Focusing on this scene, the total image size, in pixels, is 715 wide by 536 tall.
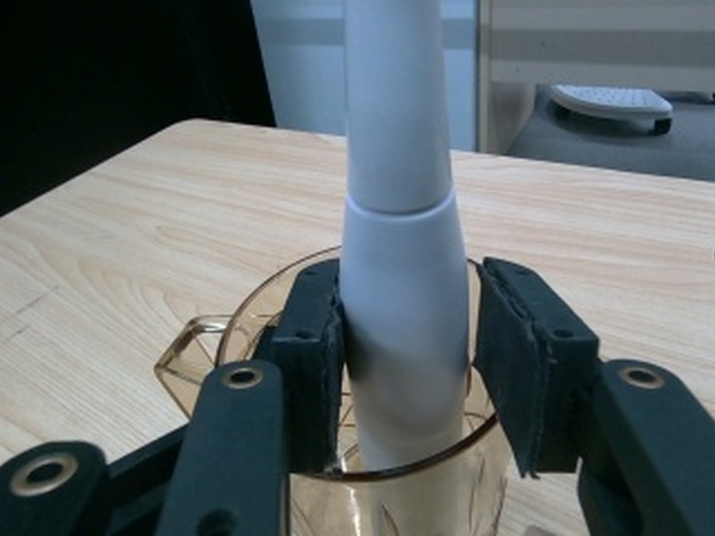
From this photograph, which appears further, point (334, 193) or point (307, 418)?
point (334, 193)

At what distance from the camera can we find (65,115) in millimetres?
1230

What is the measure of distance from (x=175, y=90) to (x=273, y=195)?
1.27m

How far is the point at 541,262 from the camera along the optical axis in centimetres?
28.3

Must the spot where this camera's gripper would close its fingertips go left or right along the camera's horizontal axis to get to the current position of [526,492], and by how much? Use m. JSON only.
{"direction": "right", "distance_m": 0.052}

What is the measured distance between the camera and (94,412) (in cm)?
24.2

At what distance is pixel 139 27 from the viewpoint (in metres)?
1.33

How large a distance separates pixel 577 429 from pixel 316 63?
1554 millimetres

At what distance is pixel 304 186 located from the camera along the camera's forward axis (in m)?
0.40

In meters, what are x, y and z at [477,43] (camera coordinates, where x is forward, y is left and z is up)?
(1.200, -0.299, 0.561)

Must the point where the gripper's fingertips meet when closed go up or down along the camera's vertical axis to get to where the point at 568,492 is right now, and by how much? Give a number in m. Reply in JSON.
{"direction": "down", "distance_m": 0.076}

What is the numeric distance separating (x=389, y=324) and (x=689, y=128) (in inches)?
69.95

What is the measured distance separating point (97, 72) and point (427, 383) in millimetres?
1465

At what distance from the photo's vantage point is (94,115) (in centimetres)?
129.0

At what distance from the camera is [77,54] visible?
1.22 m

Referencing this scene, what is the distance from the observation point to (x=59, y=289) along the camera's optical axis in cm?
33.0

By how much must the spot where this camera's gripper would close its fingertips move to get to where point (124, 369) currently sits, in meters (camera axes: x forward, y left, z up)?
(0.150, 0.137, -0.046)

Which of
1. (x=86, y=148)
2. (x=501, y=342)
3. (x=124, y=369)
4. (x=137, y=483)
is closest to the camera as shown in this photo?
(x=137, y=483)

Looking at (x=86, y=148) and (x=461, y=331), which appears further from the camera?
(x=86, y=148)

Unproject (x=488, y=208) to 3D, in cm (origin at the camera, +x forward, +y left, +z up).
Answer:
(33.4, -9.1, 4.1)

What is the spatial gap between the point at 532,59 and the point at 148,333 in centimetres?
118.9

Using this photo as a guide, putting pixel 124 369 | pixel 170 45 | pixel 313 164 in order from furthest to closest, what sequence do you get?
pixel 170 45 → pixel 313 164 → pixel 124 369

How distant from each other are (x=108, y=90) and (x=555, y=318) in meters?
1.49

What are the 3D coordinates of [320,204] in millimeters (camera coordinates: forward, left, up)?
(370, 28, 48)

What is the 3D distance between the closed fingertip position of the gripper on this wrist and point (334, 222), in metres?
0.24

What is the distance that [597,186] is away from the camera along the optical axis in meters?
0.34

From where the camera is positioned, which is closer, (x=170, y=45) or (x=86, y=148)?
(x=86, y=148)
